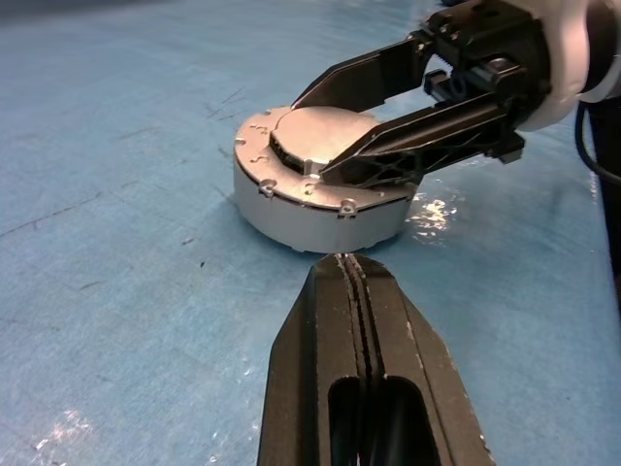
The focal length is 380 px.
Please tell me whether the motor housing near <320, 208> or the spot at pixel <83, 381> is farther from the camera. The motor housing near <320, 208> sits farther back.
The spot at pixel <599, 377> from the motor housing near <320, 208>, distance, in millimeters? Approximately 128 mm.
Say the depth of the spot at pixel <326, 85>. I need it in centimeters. Roughly 19.6 cm from the viewpoint.
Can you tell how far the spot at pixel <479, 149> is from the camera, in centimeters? I'd say 16.1 cm.
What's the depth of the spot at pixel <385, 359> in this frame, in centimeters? I'd estimate 6.3 cm.
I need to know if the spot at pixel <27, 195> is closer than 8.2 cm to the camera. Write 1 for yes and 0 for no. 0
